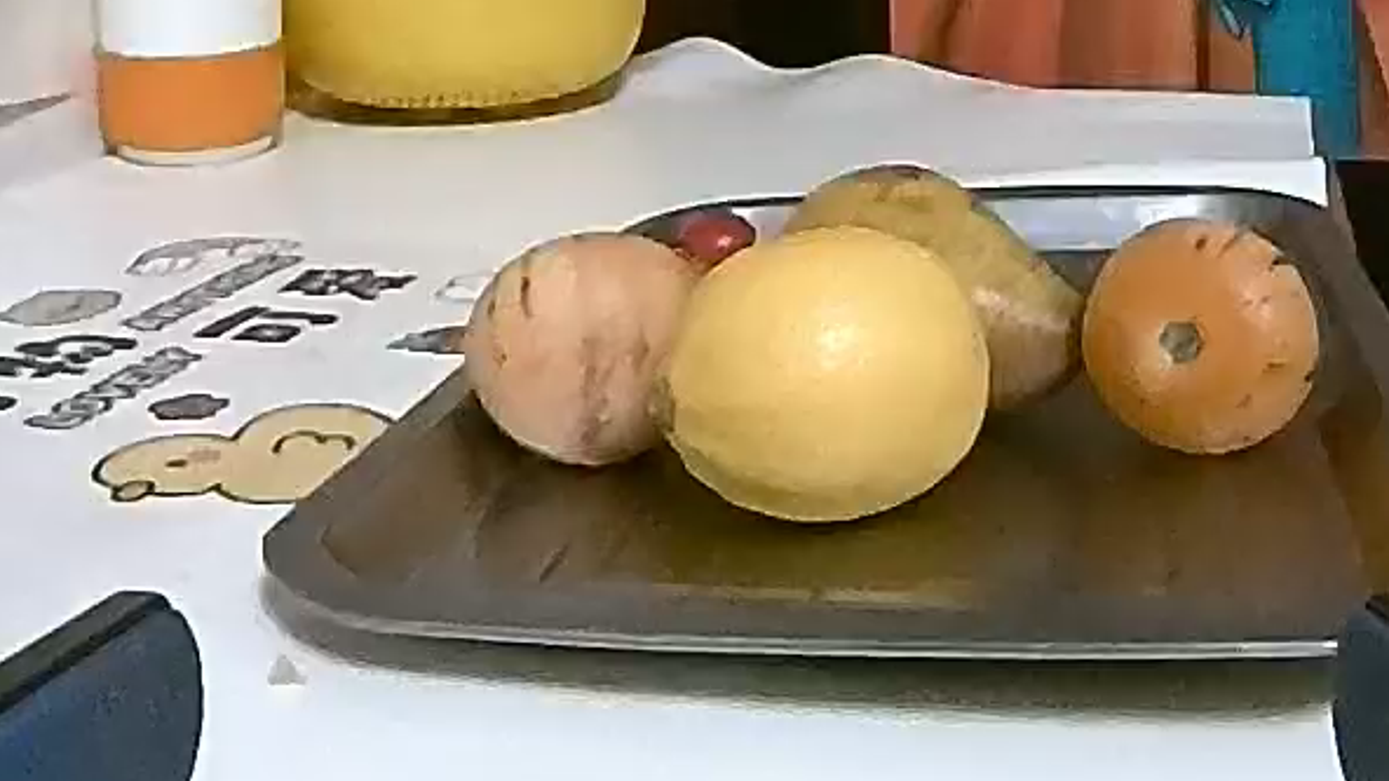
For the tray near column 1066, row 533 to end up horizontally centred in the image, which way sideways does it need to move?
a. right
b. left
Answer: b. left
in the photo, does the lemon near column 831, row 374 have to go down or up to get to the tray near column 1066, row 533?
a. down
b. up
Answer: a. down
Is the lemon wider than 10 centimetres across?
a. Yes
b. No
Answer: b. No
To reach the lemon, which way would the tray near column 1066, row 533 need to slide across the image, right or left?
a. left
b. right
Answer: a. left
